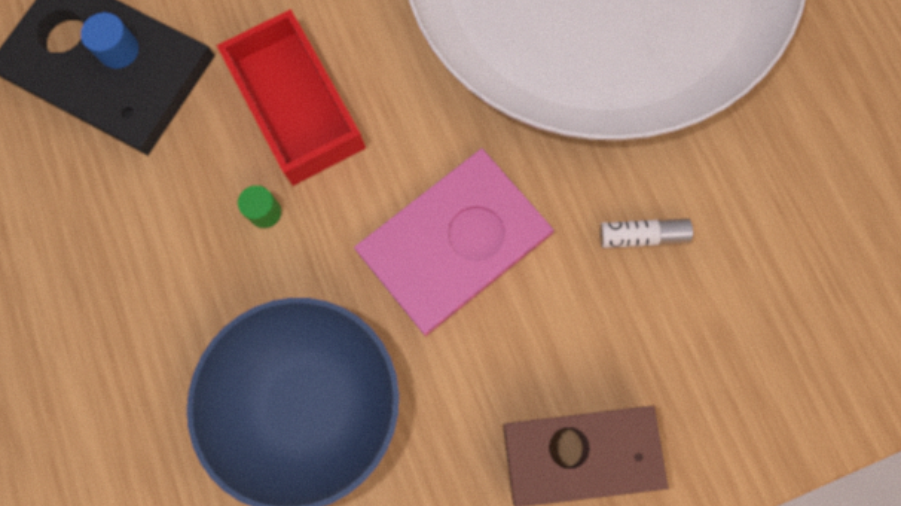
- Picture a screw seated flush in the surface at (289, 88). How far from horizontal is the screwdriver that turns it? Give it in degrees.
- 90°.
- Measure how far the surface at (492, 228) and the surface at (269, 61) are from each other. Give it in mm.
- 171 mm.
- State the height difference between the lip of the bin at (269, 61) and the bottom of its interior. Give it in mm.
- 18 mm.
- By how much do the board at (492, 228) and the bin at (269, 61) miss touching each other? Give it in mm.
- 46 mm.
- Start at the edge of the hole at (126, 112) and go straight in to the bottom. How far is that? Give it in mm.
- 4 mm.
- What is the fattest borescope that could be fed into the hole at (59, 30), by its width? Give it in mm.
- 29 mm.
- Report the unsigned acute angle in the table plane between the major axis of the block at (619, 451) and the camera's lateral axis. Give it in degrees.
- 6°.
